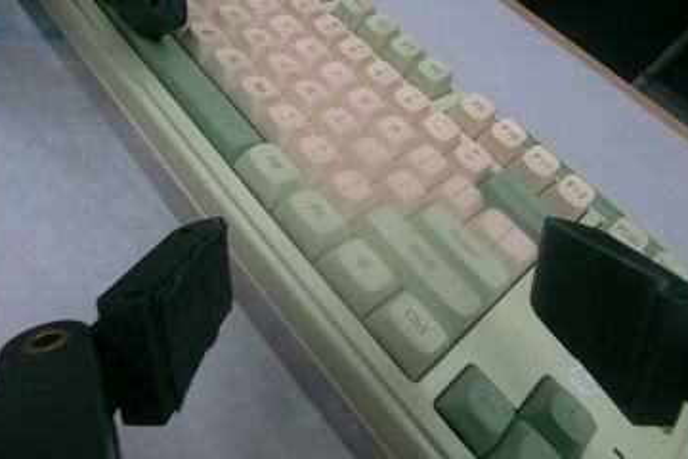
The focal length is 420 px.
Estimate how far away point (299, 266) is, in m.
0.131
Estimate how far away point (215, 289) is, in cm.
8.6
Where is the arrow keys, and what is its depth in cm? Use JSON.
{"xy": [507, 406], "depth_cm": 11.7}
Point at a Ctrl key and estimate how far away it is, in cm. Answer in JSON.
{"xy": [409, 326], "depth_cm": 12.2}
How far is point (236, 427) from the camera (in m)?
0.118
